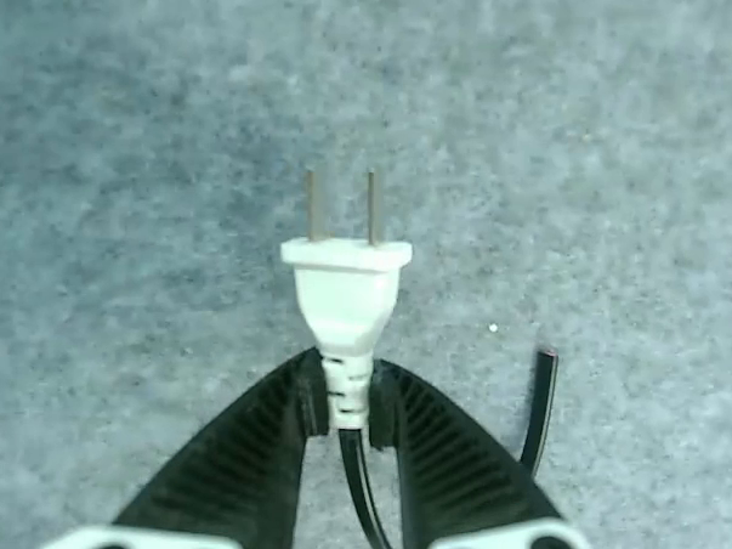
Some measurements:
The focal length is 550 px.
[INFO] which farther the plug at (346, 288) or the point at (192, 253): the point at (192, 253)
[INFO] closest between the point at (138, 515) and the point at (458, 108): the point at (138, 515)
[INFO] nearer item, the point at (5, 419) vs the point at (197, 541): the point at (197, 541)
[INFO] the point at (660, 283) camera range: 5.4 inches
[INFO] distance camera to the point at (441, 481): 3.5 inches
[INFO] the point at (5, 419) → the plug at (346, 288) length: 4.5 inches
